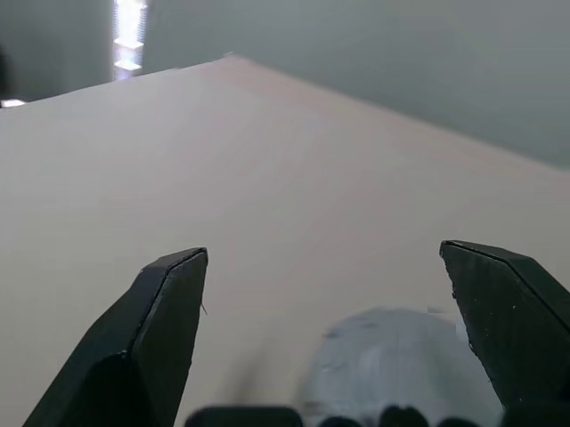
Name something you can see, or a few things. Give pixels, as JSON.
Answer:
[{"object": "housing", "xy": [401, 365]}]

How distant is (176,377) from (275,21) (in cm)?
87.3

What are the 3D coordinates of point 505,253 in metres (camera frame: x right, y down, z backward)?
(0.051, 0.008, -0.081)

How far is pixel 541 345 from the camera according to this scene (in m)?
0.065

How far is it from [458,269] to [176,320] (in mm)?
74

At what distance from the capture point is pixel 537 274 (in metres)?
0.072

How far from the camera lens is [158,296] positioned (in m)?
0.069

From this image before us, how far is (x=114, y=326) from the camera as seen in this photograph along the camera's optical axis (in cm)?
6.2

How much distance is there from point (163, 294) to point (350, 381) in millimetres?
120

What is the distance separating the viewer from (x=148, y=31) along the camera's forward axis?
2.873ft

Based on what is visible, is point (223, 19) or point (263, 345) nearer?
point (263, 345)

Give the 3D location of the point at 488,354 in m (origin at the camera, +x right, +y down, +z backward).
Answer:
(0.047, 0.032, -0.080)

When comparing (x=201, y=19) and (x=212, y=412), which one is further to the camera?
(x=201, y=19)

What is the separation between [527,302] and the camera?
0.068 metres

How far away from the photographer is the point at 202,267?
9.9 centimetres

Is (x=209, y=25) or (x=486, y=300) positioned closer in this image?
(x=486, y=300)

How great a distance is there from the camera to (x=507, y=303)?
0.244 feet
